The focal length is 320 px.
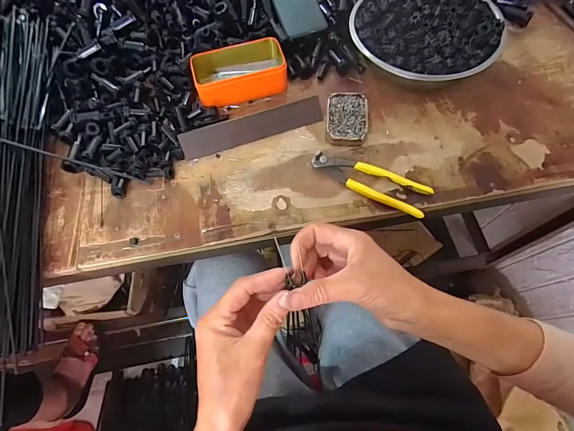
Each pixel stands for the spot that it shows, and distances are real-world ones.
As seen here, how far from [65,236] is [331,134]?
0.394m

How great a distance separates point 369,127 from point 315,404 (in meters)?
0.409

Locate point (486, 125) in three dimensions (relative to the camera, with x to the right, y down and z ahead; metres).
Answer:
(0.296, -0.133, 0.467)

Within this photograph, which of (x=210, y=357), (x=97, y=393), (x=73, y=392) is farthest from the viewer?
(x=97, y=393)

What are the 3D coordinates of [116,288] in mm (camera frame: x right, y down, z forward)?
(-498, 212, 921)

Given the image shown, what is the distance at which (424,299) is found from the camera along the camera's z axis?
26.0 centimetres

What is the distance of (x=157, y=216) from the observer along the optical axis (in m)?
0.437

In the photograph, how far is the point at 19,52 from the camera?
1.633ft

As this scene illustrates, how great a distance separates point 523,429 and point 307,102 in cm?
78.8

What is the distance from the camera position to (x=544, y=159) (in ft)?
1.431

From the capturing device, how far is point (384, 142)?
47.1 centimetres

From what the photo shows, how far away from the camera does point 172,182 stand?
0.458m

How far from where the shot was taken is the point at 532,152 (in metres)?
0.444

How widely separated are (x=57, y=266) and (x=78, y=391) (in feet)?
2.105

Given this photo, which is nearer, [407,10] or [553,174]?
[553,174]

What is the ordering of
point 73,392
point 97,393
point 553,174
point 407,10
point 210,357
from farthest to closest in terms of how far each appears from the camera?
point 97,393
point 73,392
point 407,10
point 553,174
point 210,357

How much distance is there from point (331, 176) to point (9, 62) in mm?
523

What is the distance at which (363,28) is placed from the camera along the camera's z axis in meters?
0.481

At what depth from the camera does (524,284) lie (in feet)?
2.714

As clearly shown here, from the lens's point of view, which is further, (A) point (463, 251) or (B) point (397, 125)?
(A) point (463, 251)

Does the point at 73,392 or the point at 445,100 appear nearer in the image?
the point at 445,100

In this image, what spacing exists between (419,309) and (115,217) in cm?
39.9

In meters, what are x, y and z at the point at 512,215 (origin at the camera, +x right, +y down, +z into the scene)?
(0.587, -0.001, 0.820)
